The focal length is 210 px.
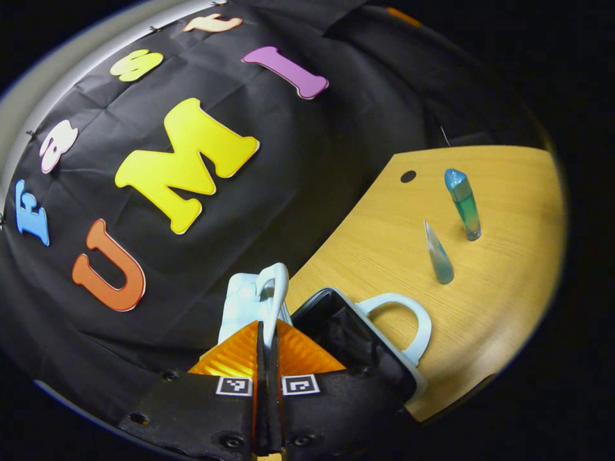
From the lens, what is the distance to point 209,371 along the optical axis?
6.4 centimetres

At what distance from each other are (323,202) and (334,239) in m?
0.127

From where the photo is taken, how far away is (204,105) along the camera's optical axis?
16.43 inches

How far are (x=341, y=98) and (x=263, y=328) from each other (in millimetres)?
726

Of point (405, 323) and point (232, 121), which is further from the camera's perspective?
point (232, 121)

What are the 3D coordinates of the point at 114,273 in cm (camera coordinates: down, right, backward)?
(15.2, -58.6, -41.0)

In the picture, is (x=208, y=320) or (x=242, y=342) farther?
(x=208, y=320)

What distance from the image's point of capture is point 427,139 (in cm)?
62.9

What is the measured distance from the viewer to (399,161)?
64.4cm

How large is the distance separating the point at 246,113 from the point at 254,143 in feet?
0.363

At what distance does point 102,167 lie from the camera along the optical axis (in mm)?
343

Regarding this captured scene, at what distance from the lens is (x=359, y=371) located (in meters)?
0.068

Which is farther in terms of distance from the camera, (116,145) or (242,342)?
(116,145)

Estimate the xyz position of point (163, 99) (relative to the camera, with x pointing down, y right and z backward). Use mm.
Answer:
(-449, -388, -367)

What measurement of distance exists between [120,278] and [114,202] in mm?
274

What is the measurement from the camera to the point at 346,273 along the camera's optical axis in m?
0.469

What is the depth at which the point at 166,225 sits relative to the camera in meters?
0.449
